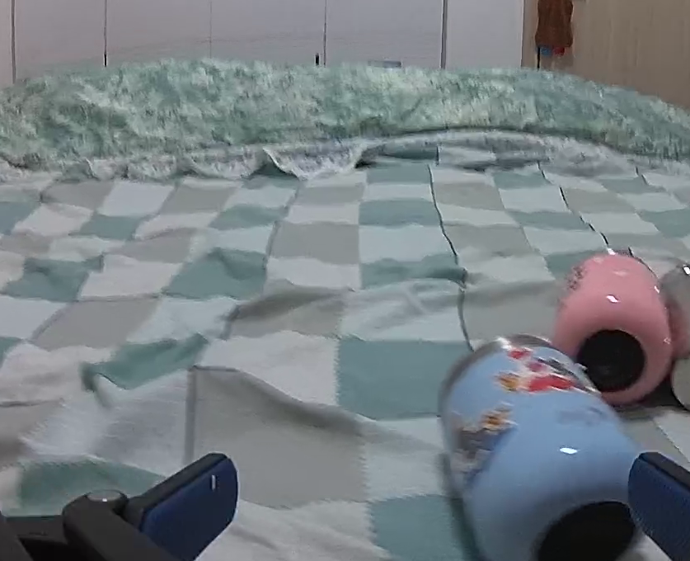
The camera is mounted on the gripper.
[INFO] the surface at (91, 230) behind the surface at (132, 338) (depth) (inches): 11.6
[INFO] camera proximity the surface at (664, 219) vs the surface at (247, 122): surface at (664, 219)
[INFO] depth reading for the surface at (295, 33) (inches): 83.5
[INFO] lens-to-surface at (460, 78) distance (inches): 45.6
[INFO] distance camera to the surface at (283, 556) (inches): 10.1
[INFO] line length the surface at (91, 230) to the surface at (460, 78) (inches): 29.6
